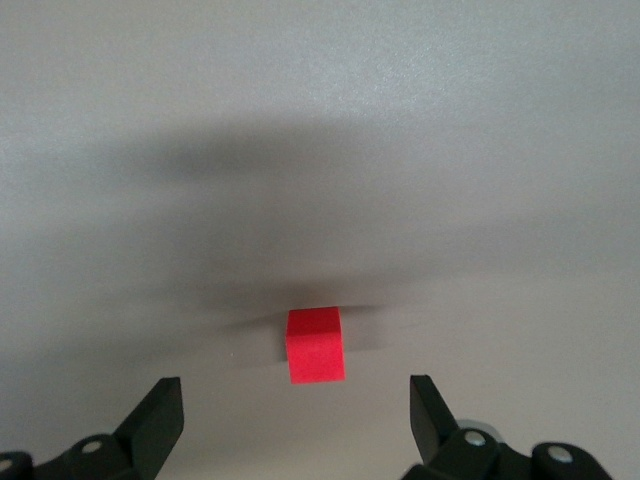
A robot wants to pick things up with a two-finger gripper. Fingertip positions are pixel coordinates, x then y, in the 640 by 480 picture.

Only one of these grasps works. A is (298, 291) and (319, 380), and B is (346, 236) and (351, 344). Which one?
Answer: A

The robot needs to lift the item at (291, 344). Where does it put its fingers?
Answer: [[274, 339], [357, 333]]

